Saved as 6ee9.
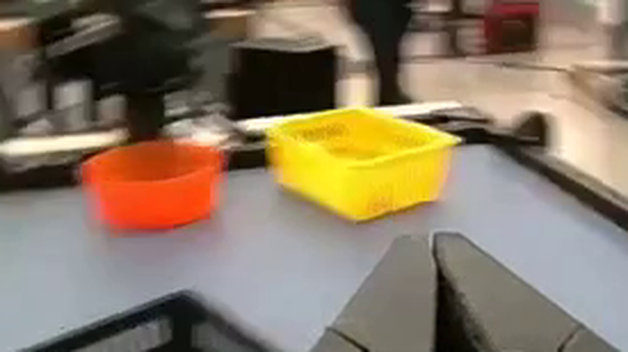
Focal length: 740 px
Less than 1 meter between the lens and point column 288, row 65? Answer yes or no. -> no
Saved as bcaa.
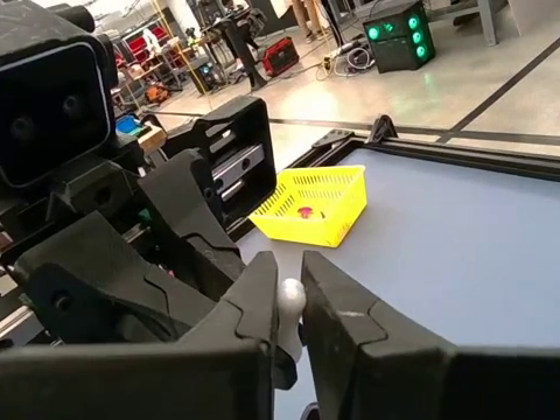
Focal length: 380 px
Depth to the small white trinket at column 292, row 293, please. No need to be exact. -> about 0.09 meters
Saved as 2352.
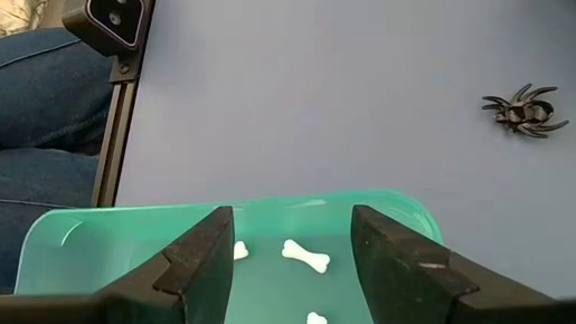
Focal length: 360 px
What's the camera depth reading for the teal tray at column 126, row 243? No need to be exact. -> about 0.22 meters
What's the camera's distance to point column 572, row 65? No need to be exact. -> about 0.18 meters
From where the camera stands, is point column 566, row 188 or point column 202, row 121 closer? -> point column 566, row 188
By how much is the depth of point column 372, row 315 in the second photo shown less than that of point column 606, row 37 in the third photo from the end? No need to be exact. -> 4.52 meters
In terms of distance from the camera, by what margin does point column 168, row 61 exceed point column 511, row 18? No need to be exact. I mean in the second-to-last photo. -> about 1.71 meters
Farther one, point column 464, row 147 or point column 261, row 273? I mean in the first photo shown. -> point column 464, row 147
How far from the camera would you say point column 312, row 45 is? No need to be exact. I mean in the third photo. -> about 0.23 meters
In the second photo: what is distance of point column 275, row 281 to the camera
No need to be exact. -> about 0.09 meters
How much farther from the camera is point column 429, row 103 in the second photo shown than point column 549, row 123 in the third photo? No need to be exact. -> 2.56 meters
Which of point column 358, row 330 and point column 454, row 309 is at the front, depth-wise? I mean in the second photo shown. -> point column 358, row 330
